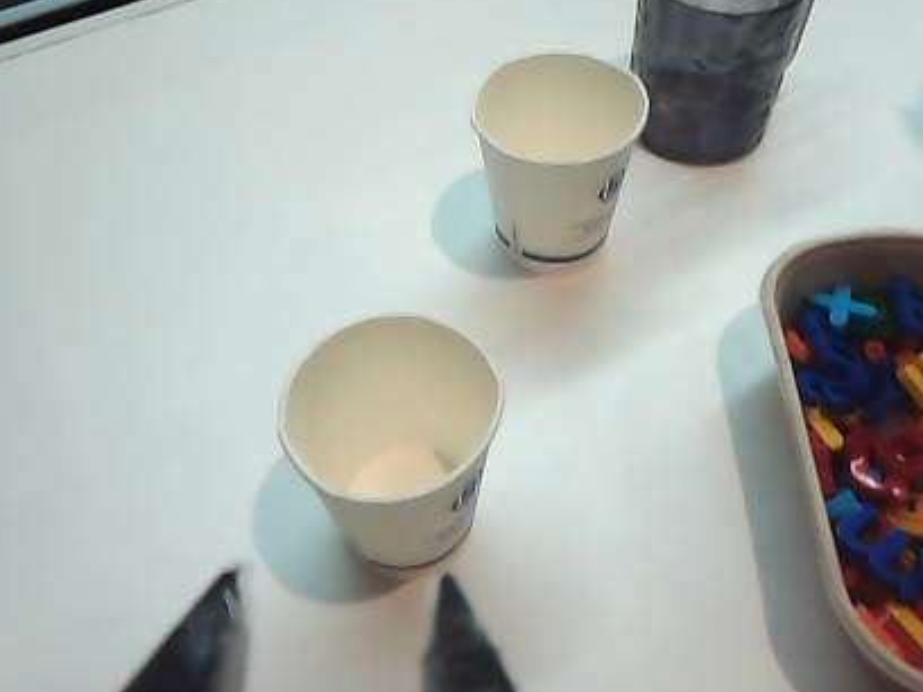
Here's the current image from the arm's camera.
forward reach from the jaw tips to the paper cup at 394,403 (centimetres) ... 24.4
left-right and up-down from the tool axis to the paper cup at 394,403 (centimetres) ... 0.9 left; 17.9 down
